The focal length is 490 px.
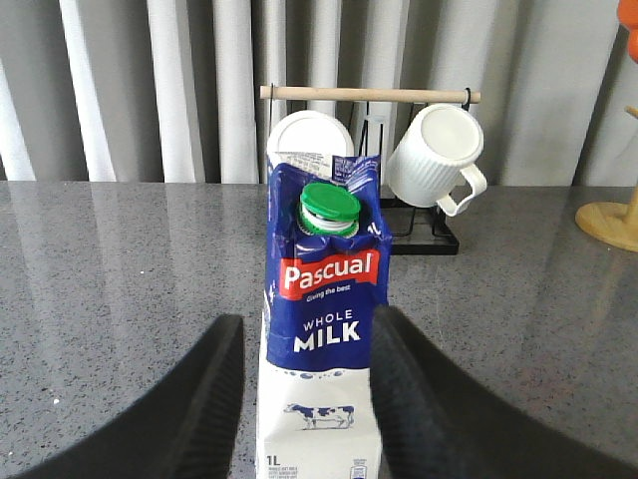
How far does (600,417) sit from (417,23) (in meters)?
0.524

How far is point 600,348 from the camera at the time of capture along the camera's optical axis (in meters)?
0.443

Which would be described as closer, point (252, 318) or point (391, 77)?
point (252, 318)

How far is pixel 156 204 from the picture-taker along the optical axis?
652mm

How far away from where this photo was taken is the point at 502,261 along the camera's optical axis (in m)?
0.569

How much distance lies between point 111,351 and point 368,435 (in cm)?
23.5

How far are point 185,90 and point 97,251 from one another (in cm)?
24.8

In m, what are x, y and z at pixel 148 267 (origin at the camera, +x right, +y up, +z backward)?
(-0.181, -0.053, -0.518)

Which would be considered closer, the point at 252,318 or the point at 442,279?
the point at 252,318

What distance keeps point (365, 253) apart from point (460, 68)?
0.522 m

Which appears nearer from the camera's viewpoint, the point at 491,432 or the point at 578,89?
the point at 491,432

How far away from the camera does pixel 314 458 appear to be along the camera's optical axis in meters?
0.289

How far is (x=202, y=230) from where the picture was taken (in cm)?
59.9

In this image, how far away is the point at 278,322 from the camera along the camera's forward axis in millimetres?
236

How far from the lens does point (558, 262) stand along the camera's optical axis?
57.4 cm

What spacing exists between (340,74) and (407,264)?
0.299 metres

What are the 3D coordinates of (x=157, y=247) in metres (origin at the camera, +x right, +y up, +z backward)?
(-0.184, -0.034, -0.555)

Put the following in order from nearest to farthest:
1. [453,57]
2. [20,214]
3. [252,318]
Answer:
[252,318] < [20,214] < [453,57]

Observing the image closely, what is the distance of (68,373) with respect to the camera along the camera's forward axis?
382 mm

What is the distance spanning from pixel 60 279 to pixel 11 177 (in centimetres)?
29.8

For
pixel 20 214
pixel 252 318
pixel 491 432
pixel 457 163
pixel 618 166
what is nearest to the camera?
pixel 491 432

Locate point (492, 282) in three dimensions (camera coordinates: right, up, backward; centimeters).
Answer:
(18.6, -7.0, -52.8)

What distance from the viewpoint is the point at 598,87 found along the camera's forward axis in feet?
2.300
